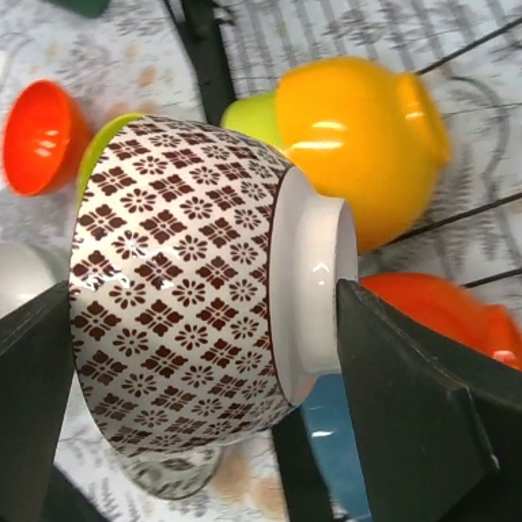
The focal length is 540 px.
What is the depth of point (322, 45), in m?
0.385
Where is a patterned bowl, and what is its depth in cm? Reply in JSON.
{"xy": [211, 257], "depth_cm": 13.5}
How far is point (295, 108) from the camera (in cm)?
25.9
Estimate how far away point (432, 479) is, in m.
0.083
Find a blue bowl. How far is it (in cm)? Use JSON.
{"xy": [326, 422], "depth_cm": 22.6}
